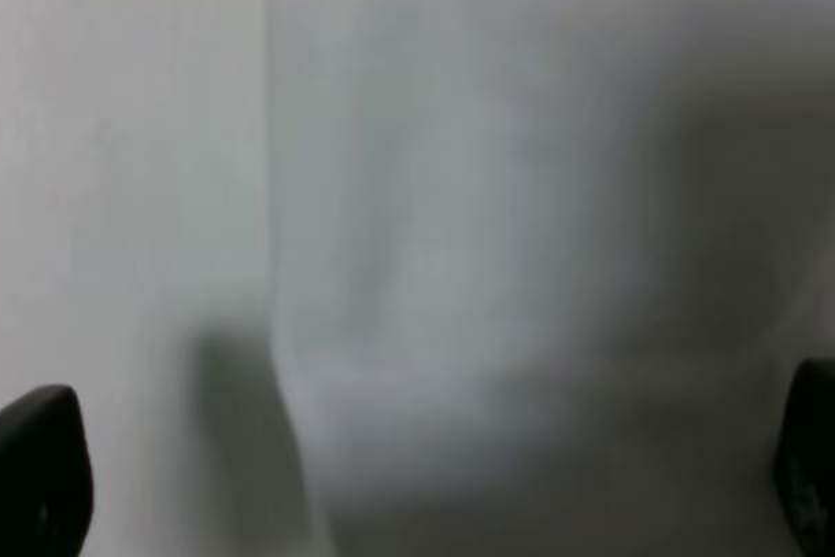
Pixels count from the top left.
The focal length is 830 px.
Input: By how much should the gripper move forward to bring its tips level with the shirt at (506, 242)?
1) 50mm
2) 26mm
Output: 2
Input: Is the shirt at (506, 242) sitting left or right of the fingertips?
1) left
2) right
Output: 2
Input: My hand camera: how far up or down to the shirt at (506, 242) from my aim?
Output: Up 20mm
